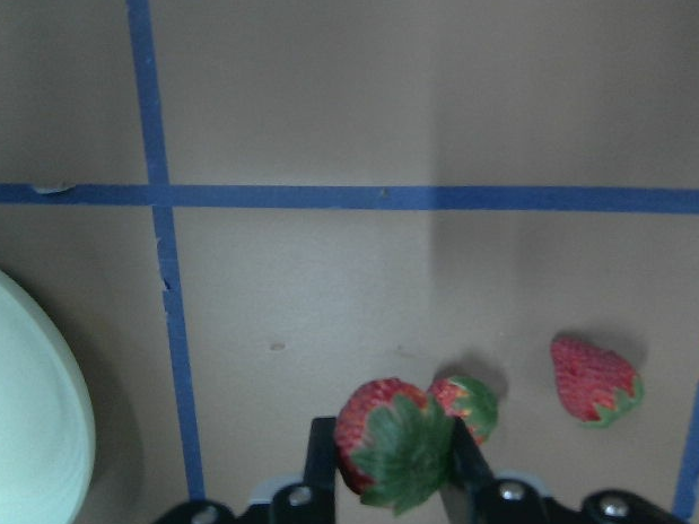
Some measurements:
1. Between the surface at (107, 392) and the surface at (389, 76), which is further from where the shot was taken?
The surface at (107, 392).
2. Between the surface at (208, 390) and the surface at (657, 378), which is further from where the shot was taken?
The surface at (208, 390).
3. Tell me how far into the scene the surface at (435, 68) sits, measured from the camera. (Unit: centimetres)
20.0 centimeters.
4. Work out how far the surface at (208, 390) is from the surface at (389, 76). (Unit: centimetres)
16.8 centimeters.
